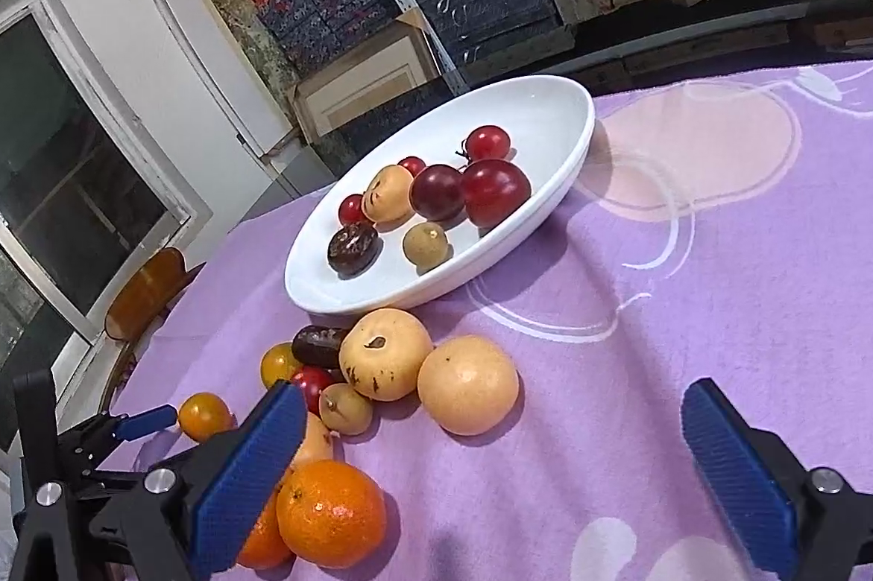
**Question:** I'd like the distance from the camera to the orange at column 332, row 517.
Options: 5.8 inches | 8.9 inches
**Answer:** 5.8 inches

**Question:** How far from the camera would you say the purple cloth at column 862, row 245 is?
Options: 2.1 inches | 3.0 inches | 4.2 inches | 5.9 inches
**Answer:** 5.9 inches

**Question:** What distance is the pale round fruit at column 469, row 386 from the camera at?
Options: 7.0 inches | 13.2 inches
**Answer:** 7.0 inches

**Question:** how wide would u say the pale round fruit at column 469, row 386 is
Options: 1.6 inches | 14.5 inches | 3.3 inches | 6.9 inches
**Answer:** 1.6 inches

